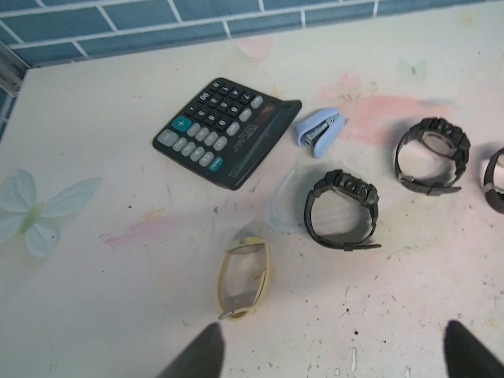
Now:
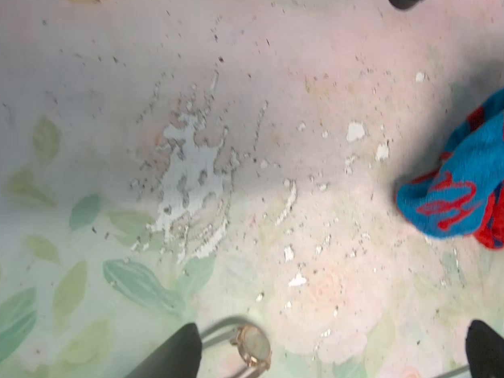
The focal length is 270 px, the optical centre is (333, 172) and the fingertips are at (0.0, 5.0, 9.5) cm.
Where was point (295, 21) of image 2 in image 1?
[413, 266]
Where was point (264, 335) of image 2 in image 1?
out of view
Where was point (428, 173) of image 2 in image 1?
out of view
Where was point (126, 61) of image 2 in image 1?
[278, 363]
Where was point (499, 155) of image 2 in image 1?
out of view
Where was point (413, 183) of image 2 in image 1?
out of view
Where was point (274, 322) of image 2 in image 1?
out of view
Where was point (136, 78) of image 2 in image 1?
out of view
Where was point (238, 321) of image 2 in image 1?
out of view
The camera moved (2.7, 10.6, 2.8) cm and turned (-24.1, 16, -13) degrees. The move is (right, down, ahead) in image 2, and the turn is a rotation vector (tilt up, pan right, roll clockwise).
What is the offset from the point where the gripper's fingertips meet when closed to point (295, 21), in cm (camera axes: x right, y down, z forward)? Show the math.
Same point in image 1: (413, 266)
Lens distortion: small, but non-square pixels can throw off triangulation
Estimated depth ≈ 25.0 cm
Right of the camera ≈ -3.5 cm
Down from the camera ≈ -13.0 cm
Offset = (right, down, depth) - fingertips = (-3.5, -13.0, 25.0) - (0.0, 5.0, 9.5) = (-3.5, -18.0, 15.5) cm
Between the fingers? no
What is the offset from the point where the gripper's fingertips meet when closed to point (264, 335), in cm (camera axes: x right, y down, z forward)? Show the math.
Same point in image 1: out of view, so can't triangulate
Estimated depth ≈ 22.8 cm
Right of the camera ≈ -5.8 cm
Down from the camera ≈ 12.9 cm
Offset = (right, down, depth) - fingertips = (-5.8, 12.9, 22.8) - (0.0, 5.0, 9.5) = (-5.8, 7.9, 13.3) cm
Between the fingers? no
